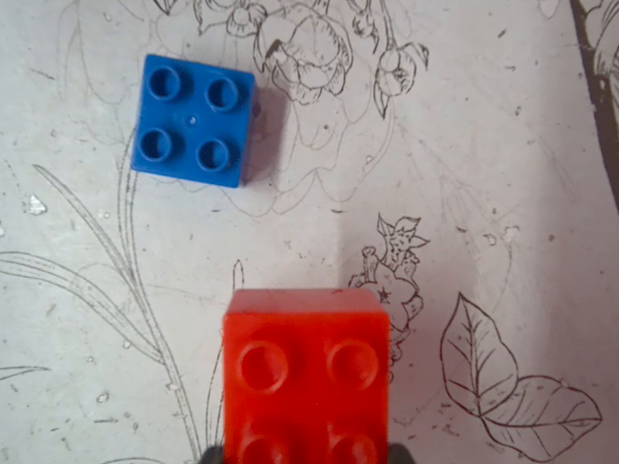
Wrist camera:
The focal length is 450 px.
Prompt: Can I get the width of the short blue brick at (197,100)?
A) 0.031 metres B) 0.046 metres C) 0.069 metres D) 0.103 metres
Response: A

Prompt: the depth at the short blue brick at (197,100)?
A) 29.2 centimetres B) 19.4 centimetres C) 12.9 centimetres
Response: C

